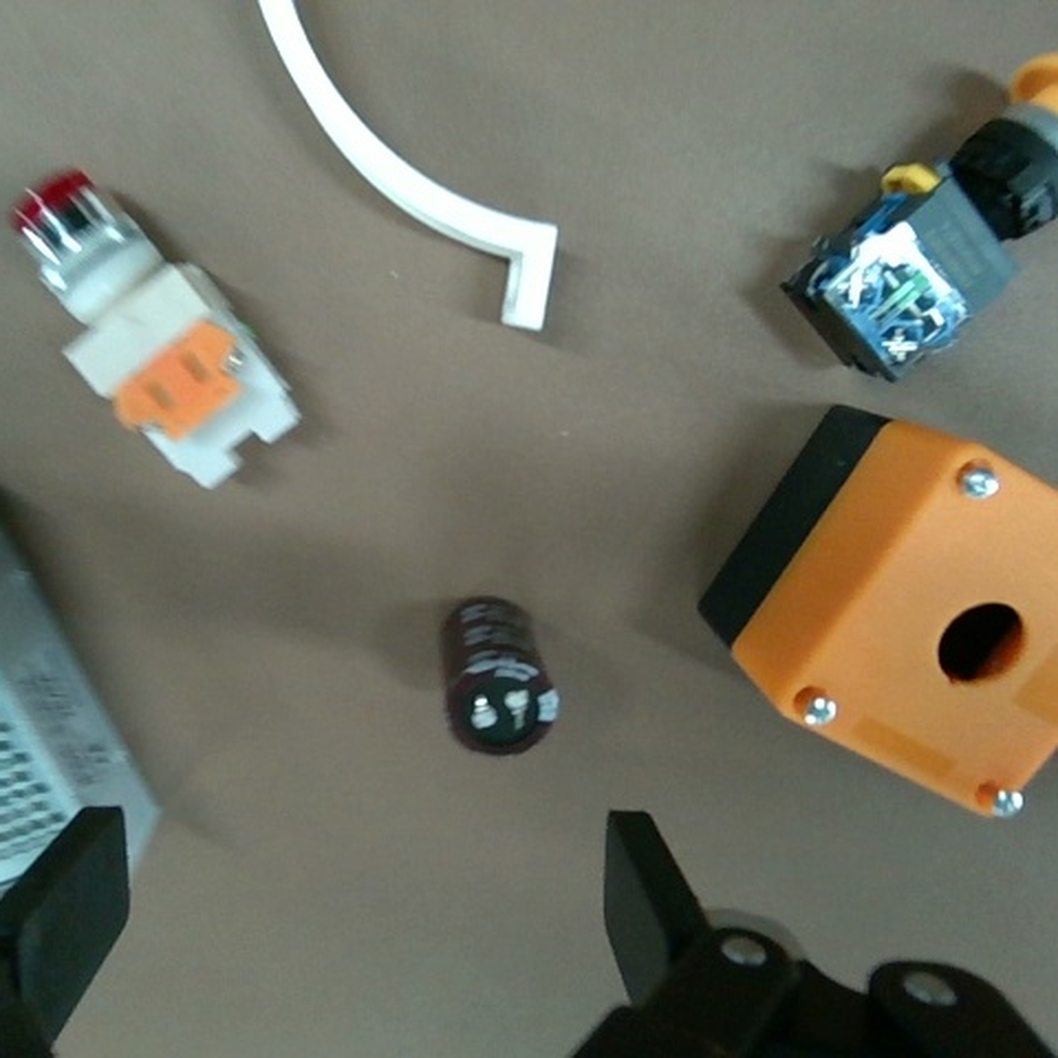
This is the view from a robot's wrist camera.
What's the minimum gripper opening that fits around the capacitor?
Something like 2.7 cm.

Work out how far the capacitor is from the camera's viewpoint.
Depth: 22.4 cm.

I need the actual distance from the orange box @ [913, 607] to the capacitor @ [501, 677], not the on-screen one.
roughly 10.0 cm

